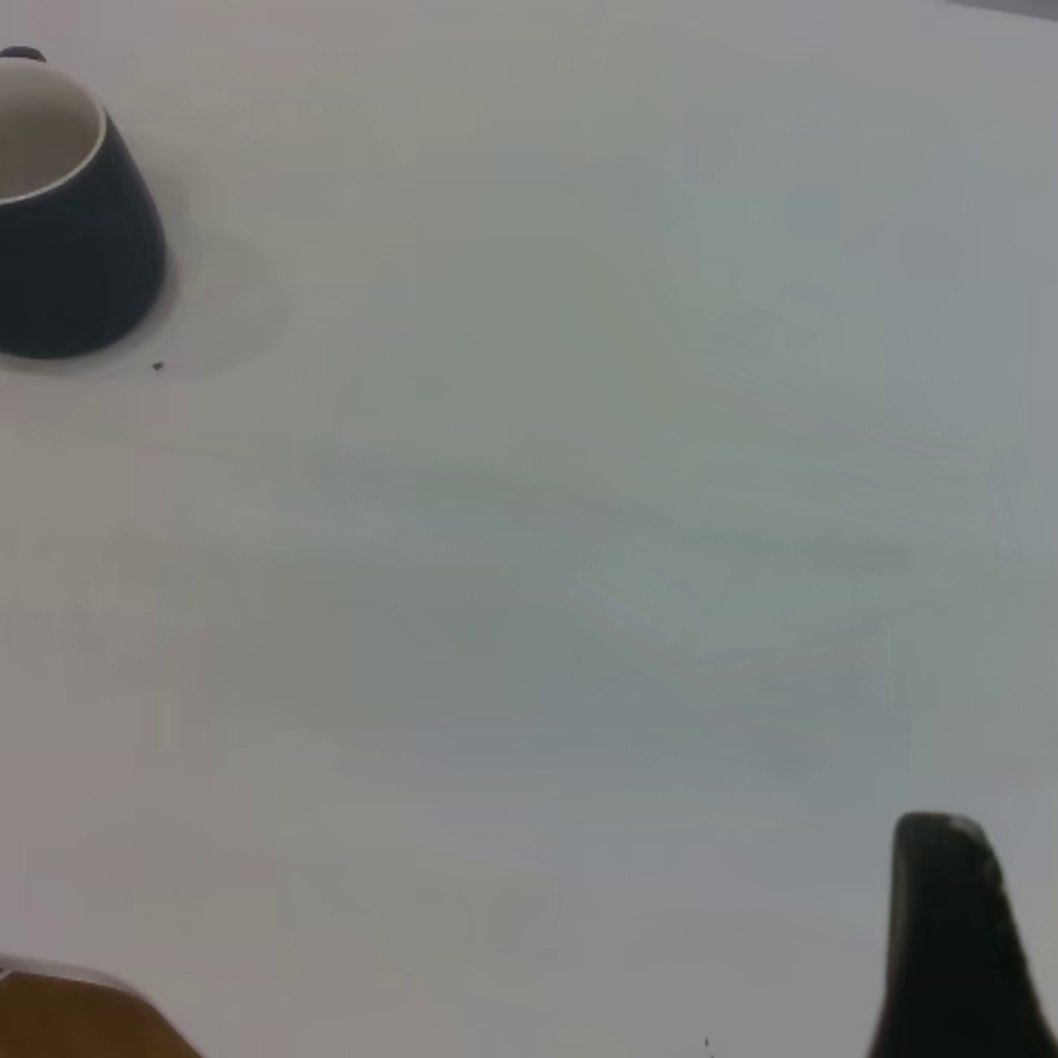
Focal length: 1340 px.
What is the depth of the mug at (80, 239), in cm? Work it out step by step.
Real size ≈ 10.2 cm
Edges: (80, 87), (80, 351)
Apparent size = 351 - 87 = 264 px
Depth = focal length * real size / apparent size = 1340 * 10.2 / 264 = 51.8 cm
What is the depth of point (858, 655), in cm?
51.6
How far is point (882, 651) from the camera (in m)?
0.518
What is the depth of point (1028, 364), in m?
0.592
